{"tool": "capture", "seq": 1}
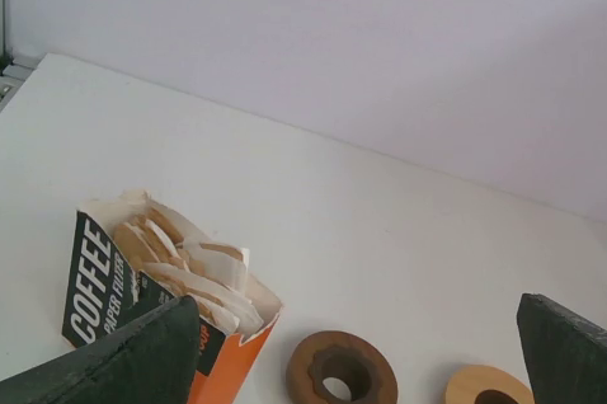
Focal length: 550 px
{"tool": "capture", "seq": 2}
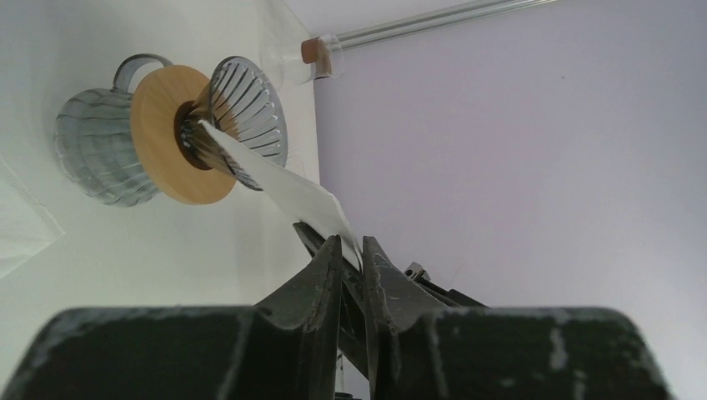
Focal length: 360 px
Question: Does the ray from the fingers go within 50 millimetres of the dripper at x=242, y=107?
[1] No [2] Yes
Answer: [1] No

